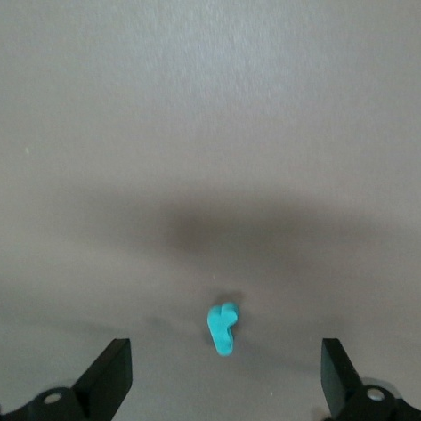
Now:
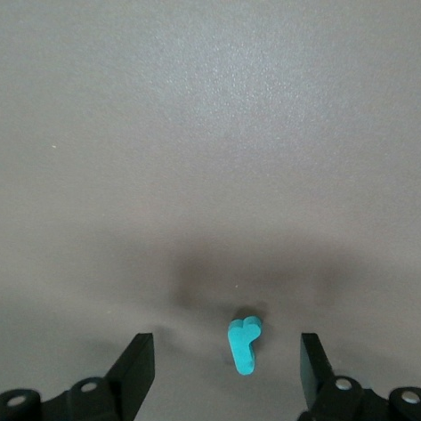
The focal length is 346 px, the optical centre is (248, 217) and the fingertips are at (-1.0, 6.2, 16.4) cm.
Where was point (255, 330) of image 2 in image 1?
[233, 316]
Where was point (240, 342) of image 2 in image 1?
[219, 328]
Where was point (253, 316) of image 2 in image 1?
[230, 302]
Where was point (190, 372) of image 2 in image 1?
[172, 351]
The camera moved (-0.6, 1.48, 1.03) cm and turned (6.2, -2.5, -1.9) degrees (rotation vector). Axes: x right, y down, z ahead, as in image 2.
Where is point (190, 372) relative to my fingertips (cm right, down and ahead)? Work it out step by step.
In image 1: (172, 351)
Lens distortion: small
Corrected for the turn = (172, 351) rotated by (-6.2, 2.5, 1.9) degrees = (179, 392)
Disparity in y = 392 - 372 = 20 px
Pixels from centre = 392 - 217 = 175 px
Depth = (focal length * move down - pixels from centre * move ahead) / disparity = (346 * 1.48 - 175 * 1.03) / 20 = (512.08 - 180.25) / 20 = 331.83 / 20 = 16.6 cm
Right of the camera = (x - centre x) * depth / focal length = (190 - 248) * 16.6 / 346 = -2.8 cm
Down from the camera = (y - centre y) * depth / focal length = (372 - 217) * 16.6 / 346 = 7.4 cm
From the fingertips = (right, down, depth) - fingertips = (-2.8, 7.4, 16.6) - (-1.0, 6.2, 16.4) = (-1.8, 1.2, 0.2) cm
If I closed now, would that point be between the fingertips? maybe
